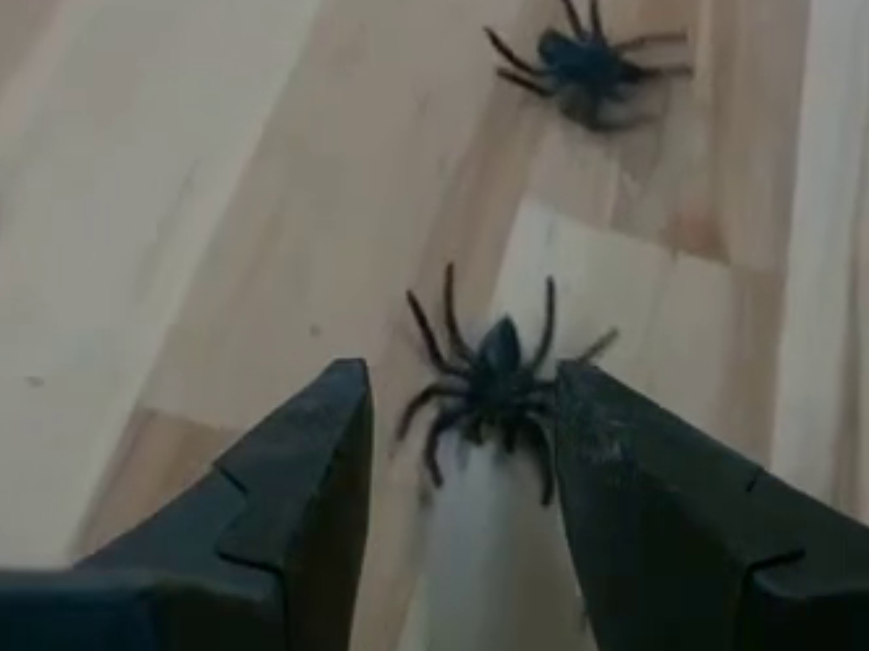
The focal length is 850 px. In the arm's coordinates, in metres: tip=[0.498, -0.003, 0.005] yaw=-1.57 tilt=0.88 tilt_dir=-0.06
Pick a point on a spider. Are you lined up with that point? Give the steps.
Spider: at (488, 390)
Spot straight below the gripper: (461, 432)
Offset right in the picture ≈ 0.004 m
Offset up in the picture ≈ 0.006 m
Picture right, in the arm's axes = (cos(yaw), sin(yaw)) = (cos(-1.57), sin(-1.57)) = (0.001, -1.000)
Picture up, in the arm's axes = (-sin(yaw), cos(yaw)) = (1.000, 0.001)
Move = offset right * picture right + offset up * picture up = 0.004 * (0.001, -1.000) + 0.006 * (1.000, 0.001) = (0.006, -0.004) m
Goal = tip + move = (0.498, -0.003) + (0.006, -0.004) = (0.504, -0.007) m
Distance to move = sqrt(0.006^2 + (-0.004)^2) = 0.007 m
Lined up (within 0.02 m)? 0.007 < 0.02, so yes
